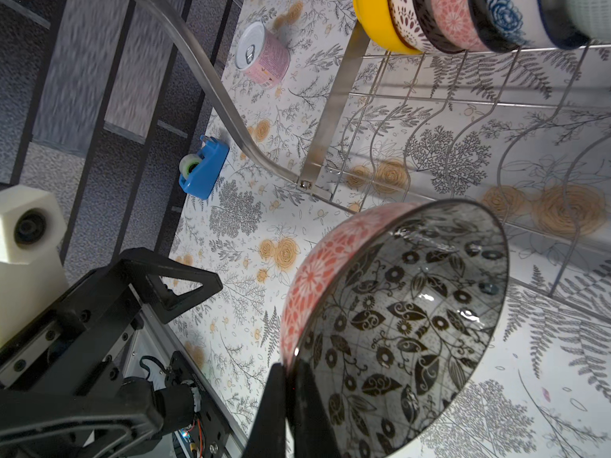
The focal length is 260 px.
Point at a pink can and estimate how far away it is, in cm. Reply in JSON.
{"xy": [261, 52], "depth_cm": 41.9}
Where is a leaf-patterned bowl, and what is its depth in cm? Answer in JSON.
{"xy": [392, 344], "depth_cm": 15.1}
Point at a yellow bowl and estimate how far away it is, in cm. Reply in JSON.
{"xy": [374, 25], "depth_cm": 23.7}
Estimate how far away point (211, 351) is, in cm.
46.2
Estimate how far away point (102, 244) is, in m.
0.580
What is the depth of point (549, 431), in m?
0.190
